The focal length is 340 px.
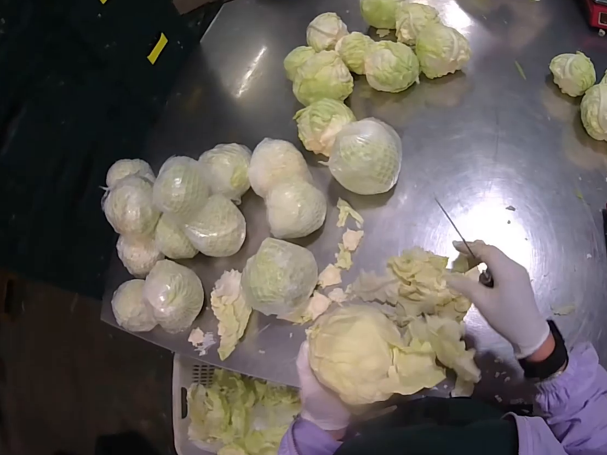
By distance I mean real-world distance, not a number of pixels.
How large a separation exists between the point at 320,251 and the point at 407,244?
6.82 inches

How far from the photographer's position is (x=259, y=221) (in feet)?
2.48

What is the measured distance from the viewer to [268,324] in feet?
2.17

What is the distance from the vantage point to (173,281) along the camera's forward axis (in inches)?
24.62

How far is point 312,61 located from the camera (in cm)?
67.6

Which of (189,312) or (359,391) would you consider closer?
(359,391)

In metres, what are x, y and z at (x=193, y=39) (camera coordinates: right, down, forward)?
(-0.462, -0.713, 1.120)

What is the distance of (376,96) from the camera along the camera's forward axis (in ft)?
2.50

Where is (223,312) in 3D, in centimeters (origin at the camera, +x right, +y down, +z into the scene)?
(-17.1, 17.7, 67.4)

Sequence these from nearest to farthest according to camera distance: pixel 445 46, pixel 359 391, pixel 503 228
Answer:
pixel 359 391, pixel 503 228, pixel 445 46

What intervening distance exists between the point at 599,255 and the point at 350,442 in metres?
0.55

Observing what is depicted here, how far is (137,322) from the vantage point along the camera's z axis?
2.195 feet

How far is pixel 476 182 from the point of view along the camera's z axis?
595 millimetres

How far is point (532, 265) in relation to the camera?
0.50 metres

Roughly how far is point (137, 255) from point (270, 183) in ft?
1.19

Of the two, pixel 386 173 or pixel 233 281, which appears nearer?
pixel 386 173

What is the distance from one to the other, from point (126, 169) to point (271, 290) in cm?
57.0

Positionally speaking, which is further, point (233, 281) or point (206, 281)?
point (206, 281)

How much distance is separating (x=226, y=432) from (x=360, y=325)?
2.648 ft

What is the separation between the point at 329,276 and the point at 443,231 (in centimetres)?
23.0

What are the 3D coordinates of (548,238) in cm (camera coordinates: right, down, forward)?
(44.6, 2.9, 50.2)

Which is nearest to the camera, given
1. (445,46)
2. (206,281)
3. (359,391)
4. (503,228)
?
(359,391)

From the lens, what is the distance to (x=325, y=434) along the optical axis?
34.2 centimetres
